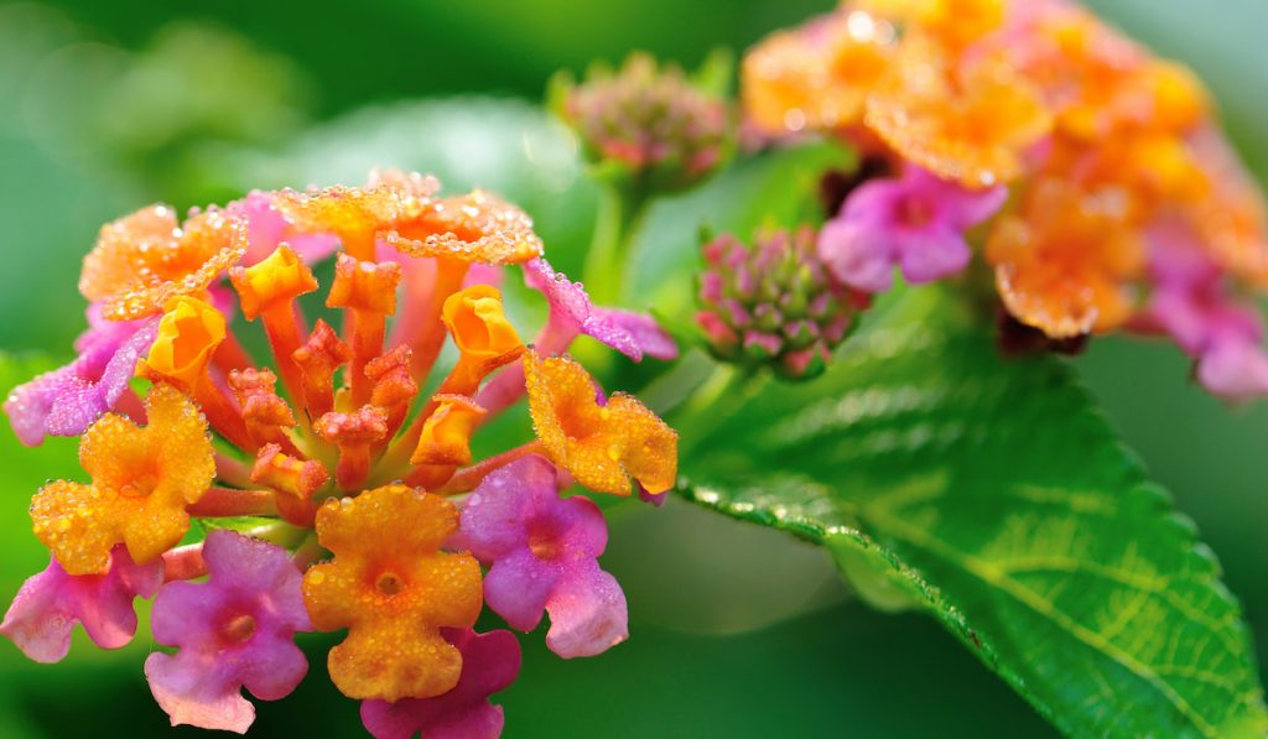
Prompt: which one closer to camera, the pink petal at column 587, row 614 or the green stem at column 613, row 243? Reply in plain English.
Response: The pink petal is closer.

Prompt: How far from the camera would you say the purple-pink floret at column 545, row 560 is? Reply in plain English.
Response: The camera is 9.6 cm from the purple-pink floret at column 545, row 560.

Prompt: How far away does the cluster of buds at column 645, row 123 sit from the point where this was shot? Reply in plain English.
Response: It's roughly 12.8 cm from the lens.

